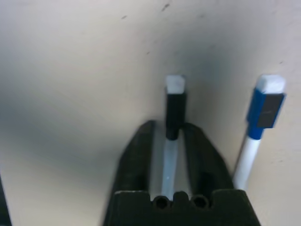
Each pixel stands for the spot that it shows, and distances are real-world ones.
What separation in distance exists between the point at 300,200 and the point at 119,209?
192 mm

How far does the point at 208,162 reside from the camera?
0.09 meters

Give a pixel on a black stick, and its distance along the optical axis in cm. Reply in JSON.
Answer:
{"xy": [175, 100], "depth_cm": 11.5}

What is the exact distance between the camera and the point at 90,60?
11.1cm

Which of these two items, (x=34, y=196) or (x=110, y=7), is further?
(x=34, y=196)

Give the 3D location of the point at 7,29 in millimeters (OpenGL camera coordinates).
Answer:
(-82, 48, -103)

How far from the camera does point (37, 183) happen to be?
0.549 ft

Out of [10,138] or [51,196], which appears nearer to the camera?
[10,138]

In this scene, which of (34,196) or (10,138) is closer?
(10,138)

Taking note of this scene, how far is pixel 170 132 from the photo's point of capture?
12.3cm

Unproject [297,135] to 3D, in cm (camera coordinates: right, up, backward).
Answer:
(10.7, -1.6, -13.1)

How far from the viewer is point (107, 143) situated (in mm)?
144

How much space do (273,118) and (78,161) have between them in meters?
0.15

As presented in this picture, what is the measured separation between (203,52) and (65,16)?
78mm

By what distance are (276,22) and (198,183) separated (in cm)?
9.1

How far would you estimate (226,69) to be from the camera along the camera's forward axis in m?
0.11

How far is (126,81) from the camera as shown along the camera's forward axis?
117mm

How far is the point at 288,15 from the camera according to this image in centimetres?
9.3
